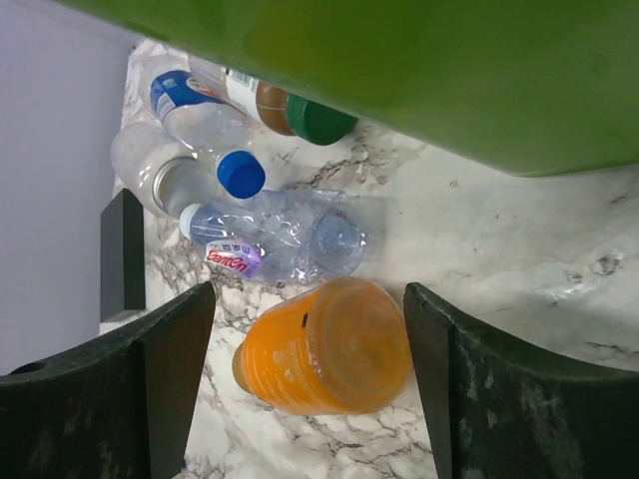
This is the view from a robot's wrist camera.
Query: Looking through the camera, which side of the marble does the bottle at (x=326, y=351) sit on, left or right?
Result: left
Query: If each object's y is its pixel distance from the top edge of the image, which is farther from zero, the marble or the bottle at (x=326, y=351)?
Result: the bottle
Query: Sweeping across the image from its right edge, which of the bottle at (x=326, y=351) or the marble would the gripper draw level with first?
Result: the marble
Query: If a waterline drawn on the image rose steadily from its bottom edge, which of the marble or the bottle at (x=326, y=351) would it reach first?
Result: the bottle
